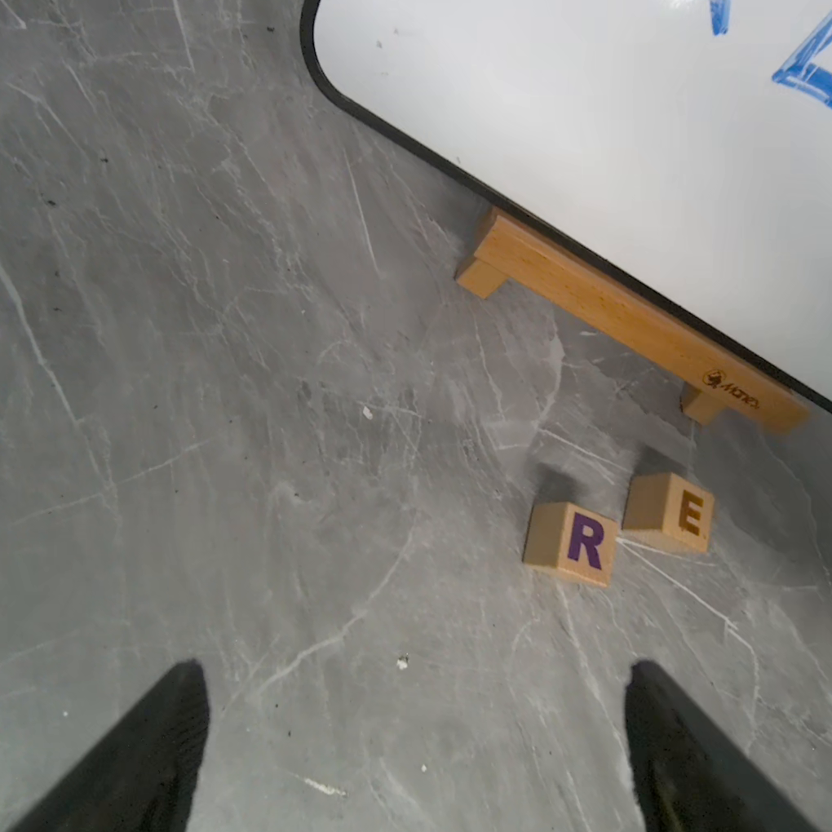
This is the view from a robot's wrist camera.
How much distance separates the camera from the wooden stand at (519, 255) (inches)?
9.5in
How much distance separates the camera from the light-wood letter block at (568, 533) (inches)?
9.7in
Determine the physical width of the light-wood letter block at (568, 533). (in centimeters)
4.0cm
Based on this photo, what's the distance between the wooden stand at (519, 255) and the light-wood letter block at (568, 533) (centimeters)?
11.9cm
